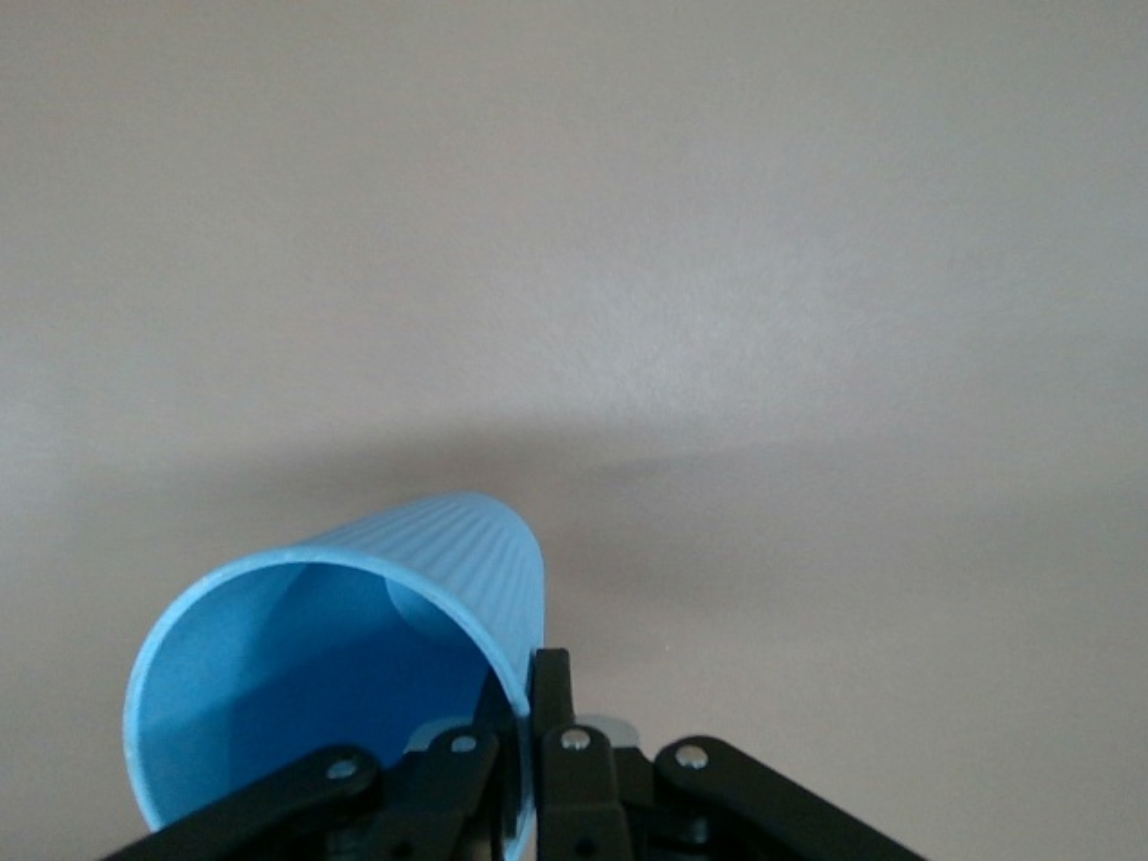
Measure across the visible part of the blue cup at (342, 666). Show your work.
True size ≈ 7.5 cm
Edge pixels: (140, 654), (527, 678)
Apparent size = √((527 - 140)² + (678 - 654)²) = 388 px
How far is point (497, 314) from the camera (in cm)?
29.8
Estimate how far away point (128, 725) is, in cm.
13.4
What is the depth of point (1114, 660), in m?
0.31
